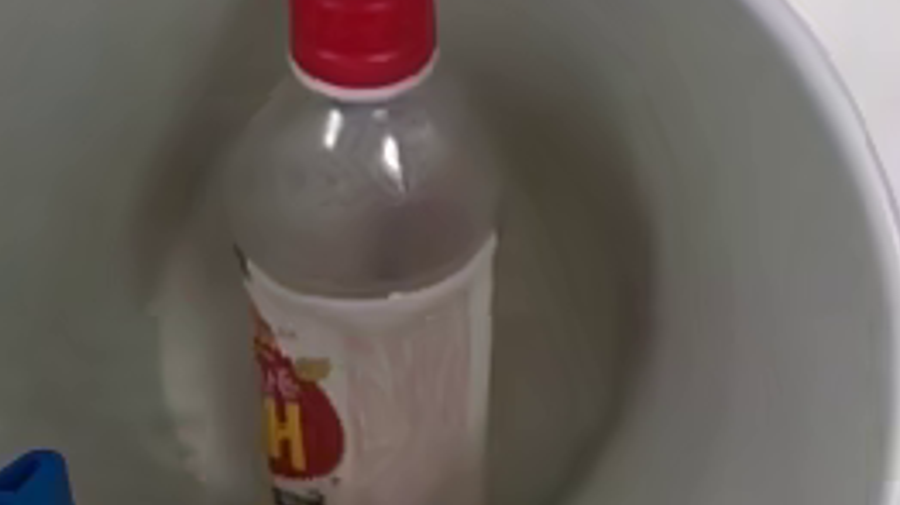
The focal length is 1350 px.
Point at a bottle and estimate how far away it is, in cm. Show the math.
Pixel: (365, 221)
Edge pixels: (242, 262), (492, 262)
Apparent span = 492 - 242 = 250 px
Actual span ≈ 5.9 cm
Distance = focal length · actual span / apparent span = 1350 · 5.9 / 250 = 31.9 cm
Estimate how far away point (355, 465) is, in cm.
35.0
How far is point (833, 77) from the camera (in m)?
0.245
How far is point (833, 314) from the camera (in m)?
0.269
